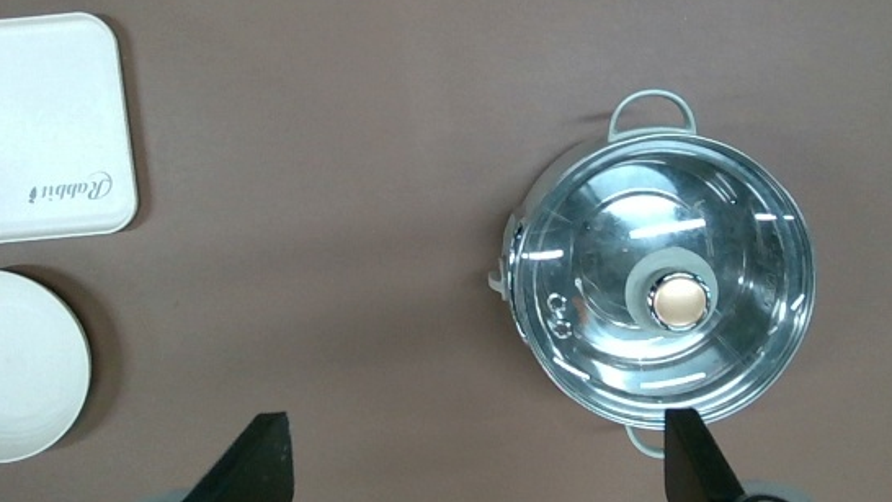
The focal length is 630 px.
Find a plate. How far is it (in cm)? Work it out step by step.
Position in the image: (26, 360)
Endpoints: (42, 286), (42, 452)
Apparent span = 452 - 286 = 166 px
Physical span ≈ 17.0 cm
Depth = focal length × physical span / apparent span = 630 × 17.0 / 166 = 64.5 cm
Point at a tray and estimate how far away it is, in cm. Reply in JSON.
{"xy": [51, 123], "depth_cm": 62.7}
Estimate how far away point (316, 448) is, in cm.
65.5
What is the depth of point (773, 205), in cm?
52.1
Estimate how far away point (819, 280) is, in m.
0.638
